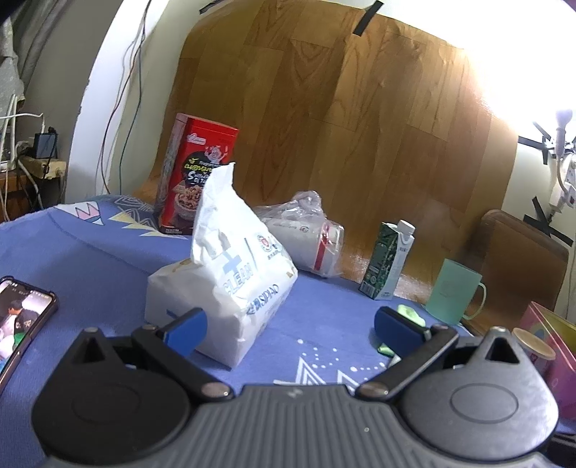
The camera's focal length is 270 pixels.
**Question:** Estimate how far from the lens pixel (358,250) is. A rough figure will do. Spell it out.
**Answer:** Fifty-one centimetres.

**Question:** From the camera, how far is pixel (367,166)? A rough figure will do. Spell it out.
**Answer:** Forty-eight centimetres.

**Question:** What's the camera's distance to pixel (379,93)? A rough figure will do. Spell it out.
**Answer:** Forty-three centimetres.

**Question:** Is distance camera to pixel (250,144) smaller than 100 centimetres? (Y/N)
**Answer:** Y.

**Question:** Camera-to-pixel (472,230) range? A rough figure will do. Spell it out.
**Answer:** Forty-seven centimetres.

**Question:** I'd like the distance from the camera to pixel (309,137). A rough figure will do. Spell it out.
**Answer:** Forty-eight centimetres.

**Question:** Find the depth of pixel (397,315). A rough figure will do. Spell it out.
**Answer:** Twelve centimetres.

